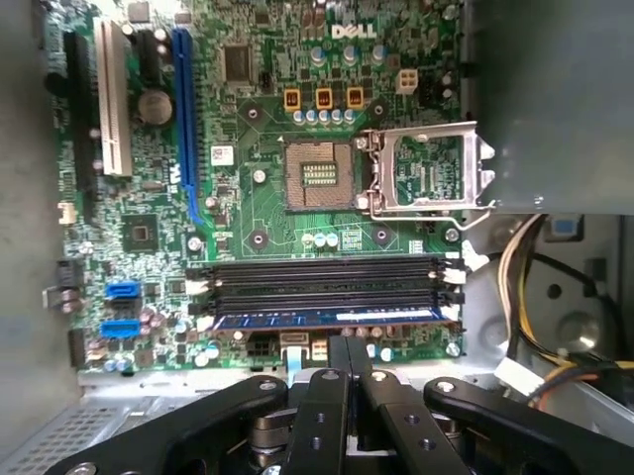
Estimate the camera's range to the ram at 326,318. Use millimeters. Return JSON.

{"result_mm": 226}

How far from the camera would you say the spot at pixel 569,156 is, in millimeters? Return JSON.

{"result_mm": 151}

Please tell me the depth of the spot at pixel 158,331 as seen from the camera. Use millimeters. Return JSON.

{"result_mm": 242}

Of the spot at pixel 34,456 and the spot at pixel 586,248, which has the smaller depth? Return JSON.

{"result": "spot at pixel 34,456"}

